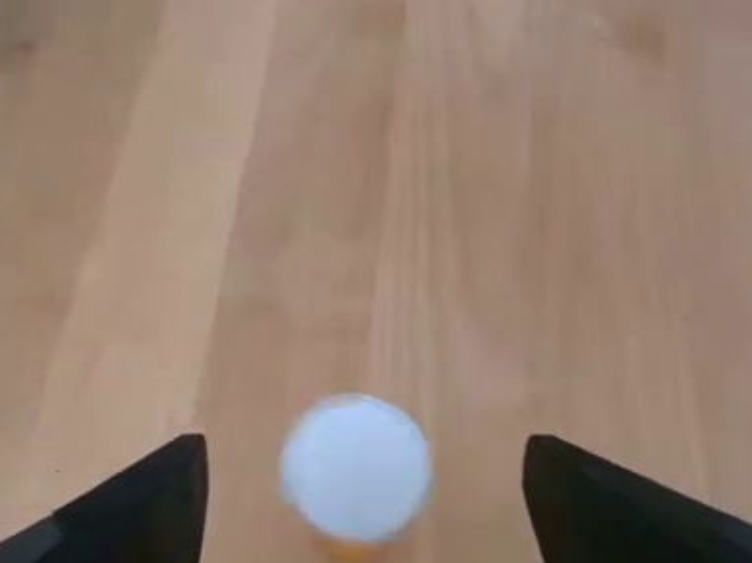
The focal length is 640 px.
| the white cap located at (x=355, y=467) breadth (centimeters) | 2.6 |
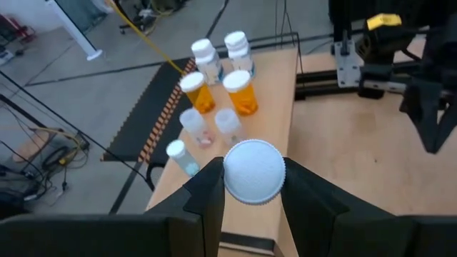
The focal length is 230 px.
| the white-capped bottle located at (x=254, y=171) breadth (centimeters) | 2.4 |
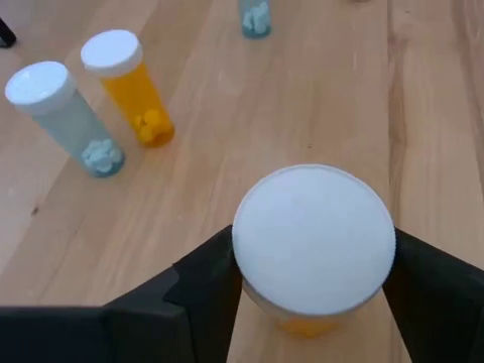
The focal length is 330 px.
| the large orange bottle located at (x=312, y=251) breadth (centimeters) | 4.4 |
